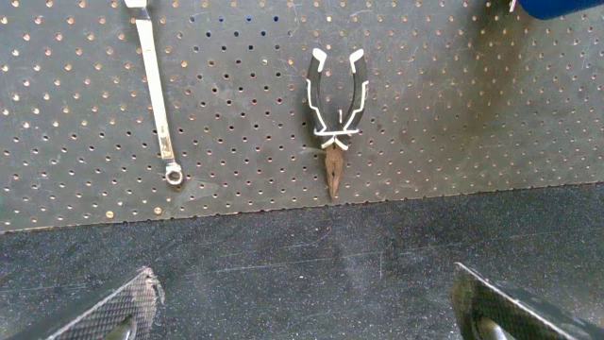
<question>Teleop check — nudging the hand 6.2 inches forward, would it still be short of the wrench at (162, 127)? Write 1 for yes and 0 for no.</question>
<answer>1</answer>
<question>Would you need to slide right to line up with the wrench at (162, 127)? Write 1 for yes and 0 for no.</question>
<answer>0</answer>
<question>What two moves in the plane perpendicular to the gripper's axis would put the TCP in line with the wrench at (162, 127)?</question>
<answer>6.0 inches left, 1.1 inches down</answer>
